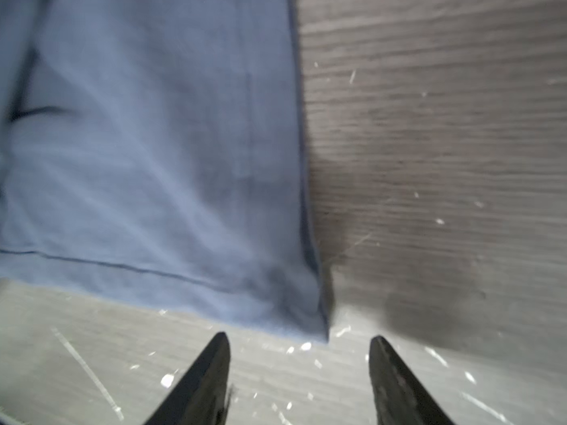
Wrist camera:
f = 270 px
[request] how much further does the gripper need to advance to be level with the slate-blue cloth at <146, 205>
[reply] ~34 mm
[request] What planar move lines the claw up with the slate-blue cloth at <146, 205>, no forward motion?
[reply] Left 62 mm / up 35 mm
